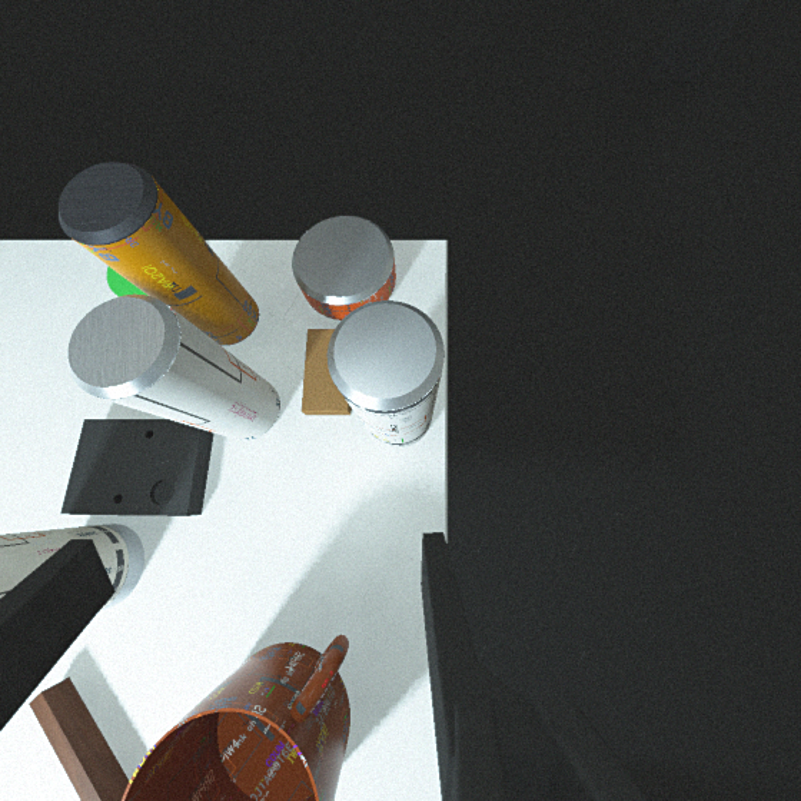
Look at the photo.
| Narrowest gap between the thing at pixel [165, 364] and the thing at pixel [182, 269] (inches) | 1.3 |
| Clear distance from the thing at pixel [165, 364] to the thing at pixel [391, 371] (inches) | 2.8 |
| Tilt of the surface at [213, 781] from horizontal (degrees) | 88 |
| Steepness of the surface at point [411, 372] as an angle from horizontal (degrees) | 0 |
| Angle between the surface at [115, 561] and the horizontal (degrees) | 90 |
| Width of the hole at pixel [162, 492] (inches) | 0.7 |
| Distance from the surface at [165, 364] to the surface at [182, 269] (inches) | 3.5 |
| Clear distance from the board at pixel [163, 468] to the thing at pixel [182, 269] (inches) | 2.7 |
